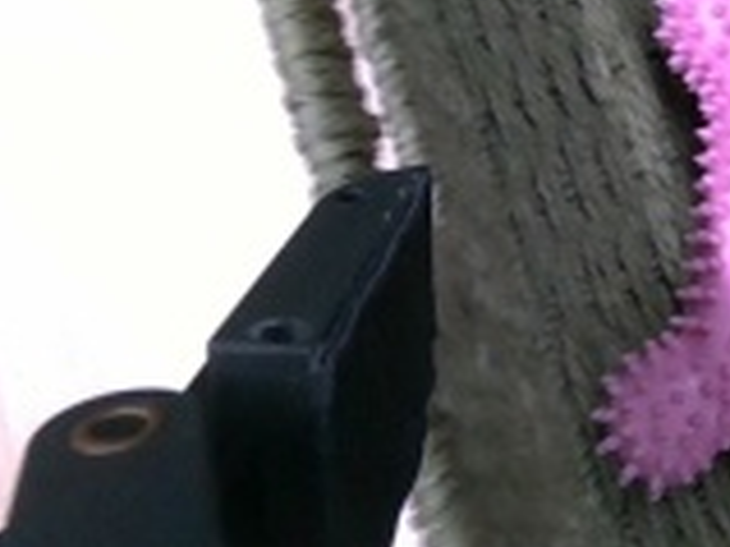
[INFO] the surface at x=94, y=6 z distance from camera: 29.2 centimeters.
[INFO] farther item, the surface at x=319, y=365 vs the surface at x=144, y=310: The surface at x=144, y=310.
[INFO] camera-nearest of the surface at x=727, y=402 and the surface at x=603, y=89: The surface at x=727, y=402.
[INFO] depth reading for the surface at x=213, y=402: 7.5 centimeters.
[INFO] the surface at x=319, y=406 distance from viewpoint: 7.3 centimeters.
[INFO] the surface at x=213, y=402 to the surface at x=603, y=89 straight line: 18.0 centimeters.
